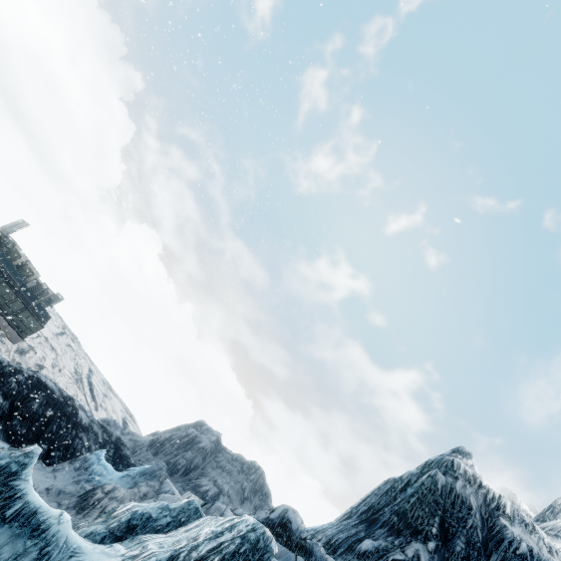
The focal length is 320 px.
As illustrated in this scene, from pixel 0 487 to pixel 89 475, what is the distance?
12.1m

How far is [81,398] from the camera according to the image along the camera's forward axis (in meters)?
38.7

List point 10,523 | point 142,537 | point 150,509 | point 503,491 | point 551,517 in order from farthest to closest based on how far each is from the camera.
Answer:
point 503,491 → point 551,517 → point 150,509 → point 142,537 → point 10,523

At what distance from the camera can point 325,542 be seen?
1691cm

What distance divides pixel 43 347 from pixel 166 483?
29786 millimetres

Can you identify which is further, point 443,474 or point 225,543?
point 443,474

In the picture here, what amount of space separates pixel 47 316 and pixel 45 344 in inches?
459

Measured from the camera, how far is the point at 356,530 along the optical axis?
55.8 ft

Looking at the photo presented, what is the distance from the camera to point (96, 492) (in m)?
11.6

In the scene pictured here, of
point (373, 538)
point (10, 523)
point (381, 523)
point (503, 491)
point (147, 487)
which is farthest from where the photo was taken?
point (503, 491)

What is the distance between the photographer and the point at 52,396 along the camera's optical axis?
18.6m

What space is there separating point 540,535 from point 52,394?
30.5 m

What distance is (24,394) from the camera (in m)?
16.8

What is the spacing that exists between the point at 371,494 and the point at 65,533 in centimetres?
2157

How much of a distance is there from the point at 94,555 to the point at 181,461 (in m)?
33.1

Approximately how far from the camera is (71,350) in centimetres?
4737

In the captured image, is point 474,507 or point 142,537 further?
point 474,507

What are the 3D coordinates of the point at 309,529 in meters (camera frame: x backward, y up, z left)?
(-18.89, -15.31, -1.71)

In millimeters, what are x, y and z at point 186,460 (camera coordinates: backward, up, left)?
(-32791, -19373, 10094)

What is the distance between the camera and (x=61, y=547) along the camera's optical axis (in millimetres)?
3971

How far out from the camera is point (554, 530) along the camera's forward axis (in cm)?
2338

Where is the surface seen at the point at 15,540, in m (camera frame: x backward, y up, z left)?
(-3.74, -3.29, 3.35)

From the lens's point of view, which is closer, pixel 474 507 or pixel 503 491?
pixel 474 507
